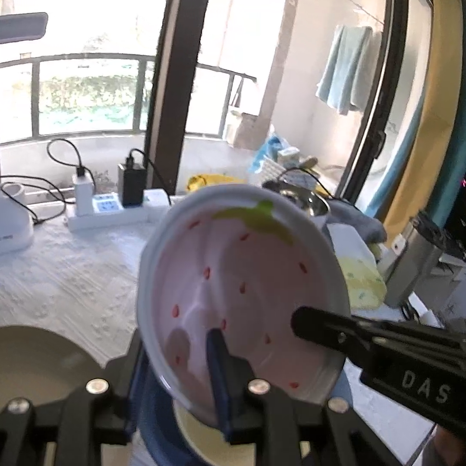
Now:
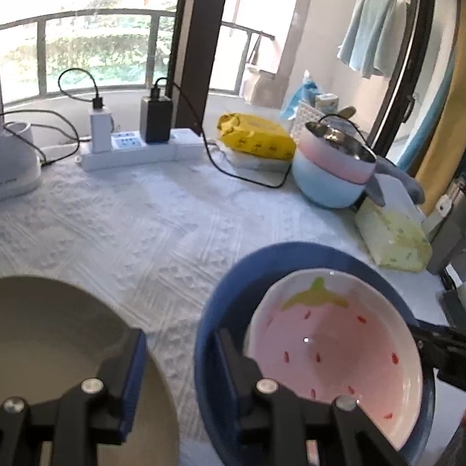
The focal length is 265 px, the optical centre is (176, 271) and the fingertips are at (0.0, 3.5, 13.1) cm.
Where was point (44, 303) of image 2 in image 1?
[38, 348]
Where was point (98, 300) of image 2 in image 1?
[79, 346]
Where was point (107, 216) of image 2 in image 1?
[88, 275]
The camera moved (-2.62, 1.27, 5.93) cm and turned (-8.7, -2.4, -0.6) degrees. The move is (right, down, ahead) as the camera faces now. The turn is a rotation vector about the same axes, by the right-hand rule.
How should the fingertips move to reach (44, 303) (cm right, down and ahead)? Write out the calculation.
Same point in image 1: (38, 348)
Lens distortion: too large to triangulate
Estimated depth ≈ 16.6 cm
Right of the camera ≈ -9.1 cm
Down from the camera ≈ 2.2 cm
From the fingertips = (right, down, depth) - fingertips = (-9.1, 2.2, 16.6) - (0.0, 3.5, 13.1) = (-9.1, -1.3, 3.5) cm
If I closed now, would that point be between the fingertips? no
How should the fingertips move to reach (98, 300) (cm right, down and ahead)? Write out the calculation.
Same point in image 1: (79, 346)
Lens distortion: too large to triangulate
Estimated depth ≈ 15.9 cm
Right of the camera = (x - centre x) × depth / focal length = (98 - 176) × 15.9 / 265 = -4.7 cm
Down from the camera = (y - centre y) × depth / focal length = (300 - 271) × 15.9 / 265 = 1.7 cm
From the fingertips = (right, down, depth) - fingertips = (-4.7, 1.7, 15.9) - (0.0, 3.5, 13.1) = (-4.7, -1.8, 2.8) cm
If I closed now, would that point be between the fingertips? no
